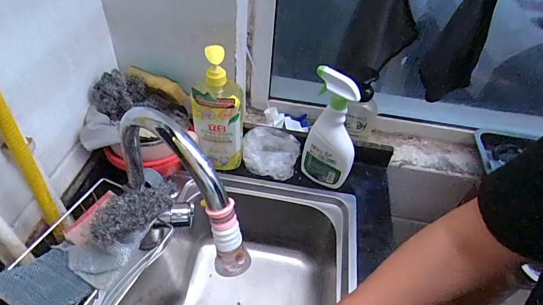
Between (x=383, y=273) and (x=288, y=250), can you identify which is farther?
(x=288, y=250)

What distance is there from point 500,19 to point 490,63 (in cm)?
11.4

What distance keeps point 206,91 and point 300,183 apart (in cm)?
27.6

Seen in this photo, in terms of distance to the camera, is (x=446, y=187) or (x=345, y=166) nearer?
(x=345, y=166)

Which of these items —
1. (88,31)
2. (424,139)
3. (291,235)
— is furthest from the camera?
(424,139)

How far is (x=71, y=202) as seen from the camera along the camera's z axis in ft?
2.06

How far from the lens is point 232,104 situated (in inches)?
25.33

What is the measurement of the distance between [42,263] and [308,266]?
50.1 cm

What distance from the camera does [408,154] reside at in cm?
85.8

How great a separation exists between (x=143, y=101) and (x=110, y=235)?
1.084 feet

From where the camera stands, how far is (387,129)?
0.88 meters

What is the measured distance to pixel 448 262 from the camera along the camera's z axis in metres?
0.38

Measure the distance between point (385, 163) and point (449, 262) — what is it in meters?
0.46

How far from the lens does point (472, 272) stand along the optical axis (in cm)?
37.9

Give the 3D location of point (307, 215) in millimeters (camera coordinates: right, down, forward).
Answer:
(77, 136, 774)

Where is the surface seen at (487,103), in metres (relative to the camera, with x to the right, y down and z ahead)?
(0.595, -0.135, 0.992)

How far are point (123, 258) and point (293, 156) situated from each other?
1.446 feet

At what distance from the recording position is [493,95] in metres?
0.99

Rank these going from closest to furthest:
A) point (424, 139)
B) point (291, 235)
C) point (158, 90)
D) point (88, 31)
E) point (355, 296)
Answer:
point (355, 296), point (88, 31), point (158, 90), point (291, 235), point (424, 139)

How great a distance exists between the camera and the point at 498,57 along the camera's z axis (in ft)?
3.19

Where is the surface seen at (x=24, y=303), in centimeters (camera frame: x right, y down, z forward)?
(-26.1, 16.0, 38.0)

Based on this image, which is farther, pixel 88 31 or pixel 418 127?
pixel 418 127

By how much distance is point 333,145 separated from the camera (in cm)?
69.1
